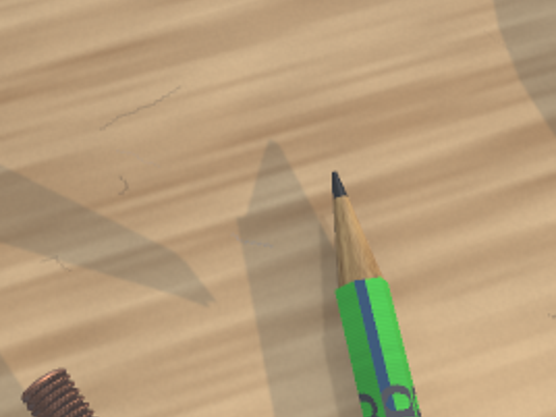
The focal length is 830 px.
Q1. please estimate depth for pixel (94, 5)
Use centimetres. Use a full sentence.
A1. The camera is separated from pixel (94, 5) by 15.6 cm.

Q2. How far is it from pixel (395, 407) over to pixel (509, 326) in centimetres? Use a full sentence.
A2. The Euclidean distance from pixel (395, 407) to pixel (509, 326) measures 2.9 cm.

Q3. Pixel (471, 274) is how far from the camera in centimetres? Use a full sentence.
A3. Pixel (471, 274) appears at a camera distance of 14.4 cm.

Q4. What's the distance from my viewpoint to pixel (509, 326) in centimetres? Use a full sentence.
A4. Pixel (509, 326) is at a depth of 14.2 cm.

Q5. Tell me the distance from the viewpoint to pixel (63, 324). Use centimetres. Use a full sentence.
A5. The camera sees pixel (63, 324) at a depth of 13.0 cm.

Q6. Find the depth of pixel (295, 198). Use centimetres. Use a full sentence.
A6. The camera is separated from pixel (295, 198) by 14.5 cm.

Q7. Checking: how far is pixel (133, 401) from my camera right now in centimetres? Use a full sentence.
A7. As far as I can tell, pixel (133, 401) is 12.7 cm from the camera.

